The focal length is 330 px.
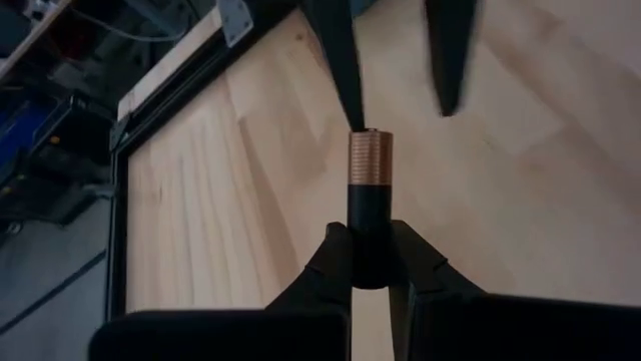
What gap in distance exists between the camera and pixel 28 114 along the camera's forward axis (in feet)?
7.73

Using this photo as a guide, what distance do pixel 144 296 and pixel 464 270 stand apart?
15.42 inches

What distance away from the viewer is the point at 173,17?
2.47 m

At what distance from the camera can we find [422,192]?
0.27 m

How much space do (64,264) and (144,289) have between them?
2.60 metres

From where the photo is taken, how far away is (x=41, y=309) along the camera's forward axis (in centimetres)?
230.8

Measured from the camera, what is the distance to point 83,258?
7.364 ft

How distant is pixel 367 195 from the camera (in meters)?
0.10

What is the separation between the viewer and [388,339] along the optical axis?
0.242 feet

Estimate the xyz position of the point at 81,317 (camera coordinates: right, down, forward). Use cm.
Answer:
(-150.8, 83.9, 200.5)

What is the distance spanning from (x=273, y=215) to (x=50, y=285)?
289.4 cm

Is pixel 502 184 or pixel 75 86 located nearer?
pixel 502 184

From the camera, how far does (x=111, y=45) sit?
9.916ft

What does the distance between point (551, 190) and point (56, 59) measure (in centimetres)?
385.0

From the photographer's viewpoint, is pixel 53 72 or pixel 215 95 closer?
pixel 215 95

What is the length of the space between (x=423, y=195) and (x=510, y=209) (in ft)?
0.21

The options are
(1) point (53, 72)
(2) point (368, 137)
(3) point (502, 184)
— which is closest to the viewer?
(2) point (368, 137)

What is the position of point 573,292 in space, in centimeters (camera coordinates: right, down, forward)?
(15.6, 6.8, 19.9)

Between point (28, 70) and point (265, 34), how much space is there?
311.5cm

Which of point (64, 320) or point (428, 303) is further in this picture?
point (64, 320)

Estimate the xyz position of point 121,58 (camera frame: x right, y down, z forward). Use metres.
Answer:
(-1.911, -1.184, 3.051)

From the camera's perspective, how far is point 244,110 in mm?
441

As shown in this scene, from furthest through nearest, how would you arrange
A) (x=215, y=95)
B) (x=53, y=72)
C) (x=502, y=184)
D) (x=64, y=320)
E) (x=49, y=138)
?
(x=53, y=72)
(x=64, y=320)
(x=49, y=138)
(x=215, y=95)
(x=502, y=184)
